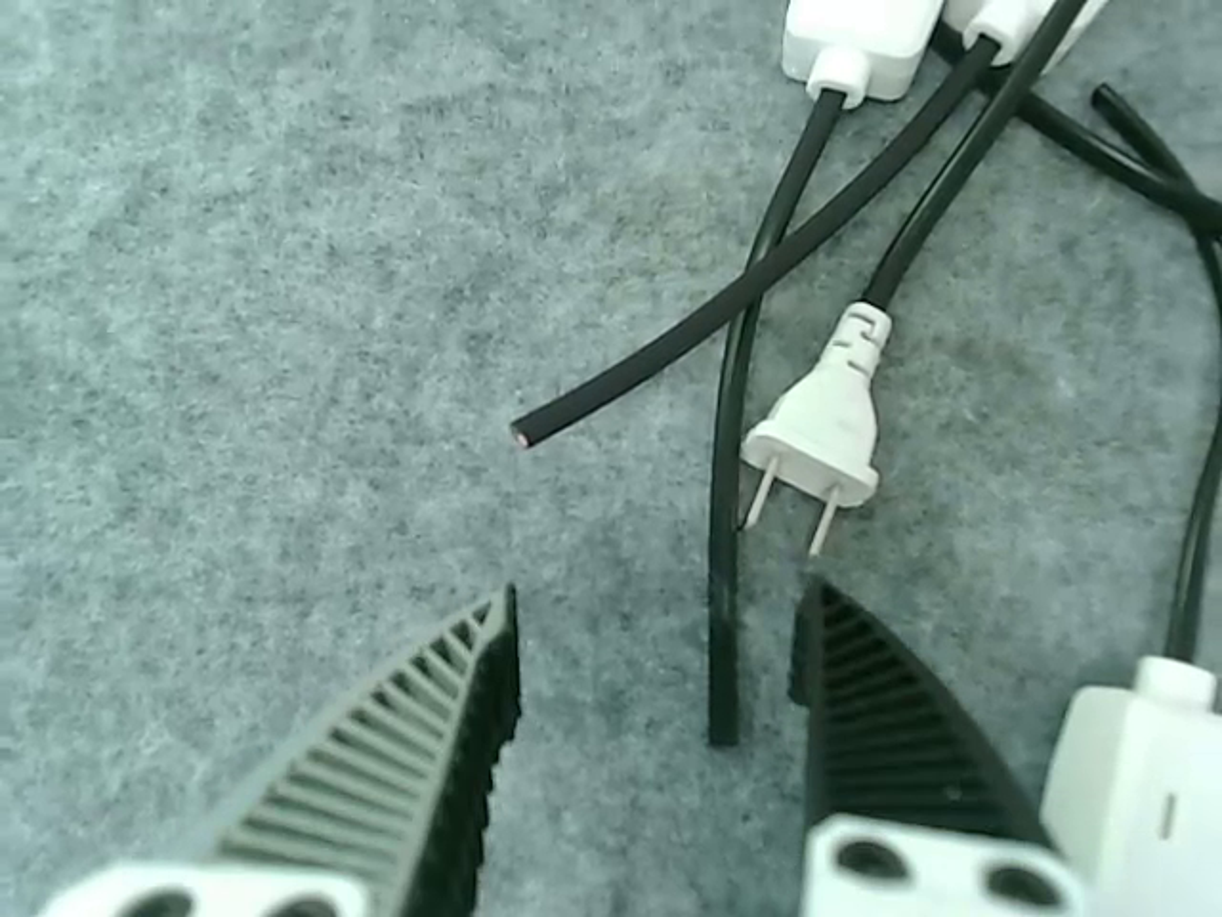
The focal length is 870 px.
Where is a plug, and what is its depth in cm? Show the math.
Location: (816, 438)
Opposite edges: (785, 396), (869, 462)
Size in the image = sqrt((869 - 785)**2 + (462 - 396)**2) = 107 px
Real size ~ 1.7 cm
Distance = focal length * real size / size in the image = 870 * 1.7 / 107 = 13.8 cm
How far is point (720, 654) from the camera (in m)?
0.14
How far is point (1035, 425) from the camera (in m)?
0.15
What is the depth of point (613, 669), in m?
0.14
